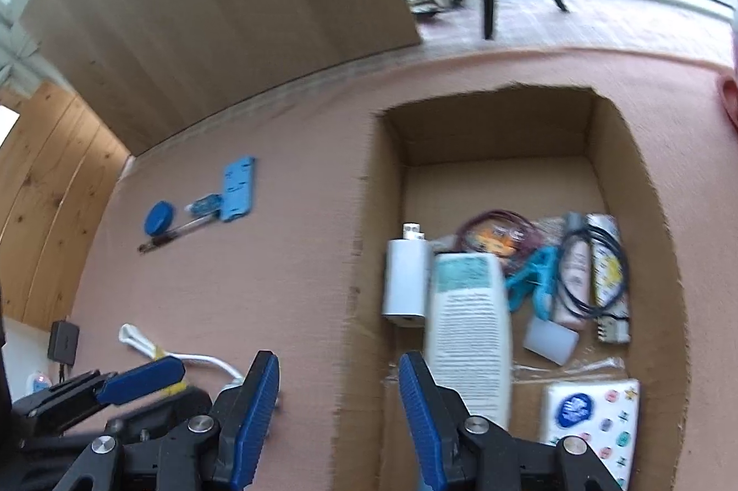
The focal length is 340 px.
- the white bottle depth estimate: 16.7 cm.
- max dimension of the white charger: 6.4 cm.
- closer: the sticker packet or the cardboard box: The sticker packet.
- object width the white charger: 2.5 cm.
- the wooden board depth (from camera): 31.0 cm.
